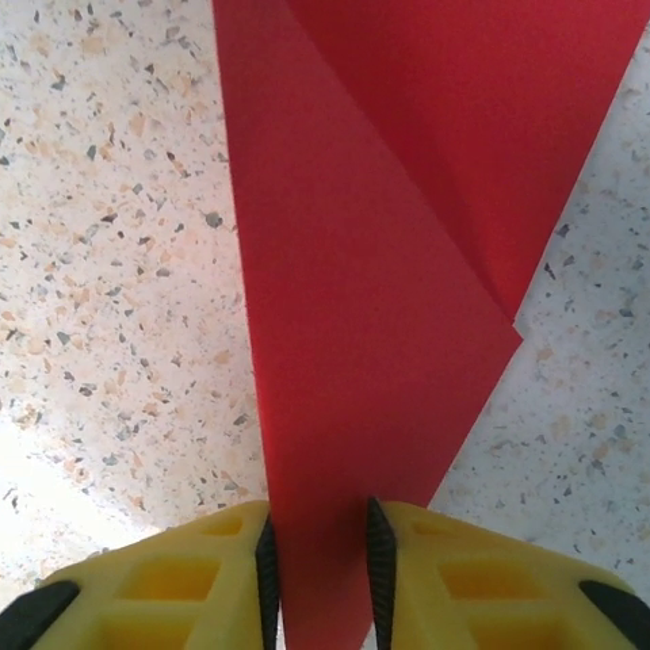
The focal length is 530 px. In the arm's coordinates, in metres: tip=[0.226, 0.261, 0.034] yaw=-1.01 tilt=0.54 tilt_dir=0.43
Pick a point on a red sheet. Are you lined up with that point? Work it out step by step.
Red sheet: at (410, 141)
Going straight down, the gripper lands at: (322, 516)
Offset right in the image ≈ 0.021 m
Offset up in the image ≈ 0.079 m
Image right, in the arm's axes = (cos(yaw), sin(yaw)) = (cos(-1.01), sin(-1.01)) = (0.532, -0.847)
Image up, in the arm's axes = (-sin(yaw), cos(yaw)) = (0.847, 0.532)
Move = offset right · image right + offset up · image up = 0.021 · (0.532, -0.847) + 0.079 · (0.847, 0.532) = (0.078, 0.024) m
Target = tip + move = (0.226, 0.261) + (0.078, 0.024) = (0.304, 0.285) m
Length of the move = √(0.078² + 0.024²) = 0.082 m
Lined up (within 0.02 m)? 0.082 ≥ 0.02, so no
